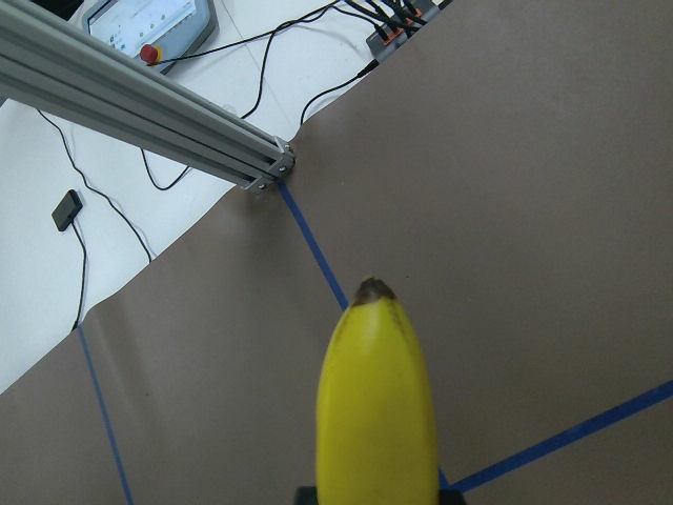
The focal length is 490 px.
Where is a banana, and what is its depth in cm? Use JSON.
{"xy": [376, 436], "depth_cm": 12.8}
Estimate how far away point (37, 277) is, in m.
0.975
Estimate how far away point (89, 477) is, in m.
0.666
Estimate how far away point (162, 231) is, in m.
0.812
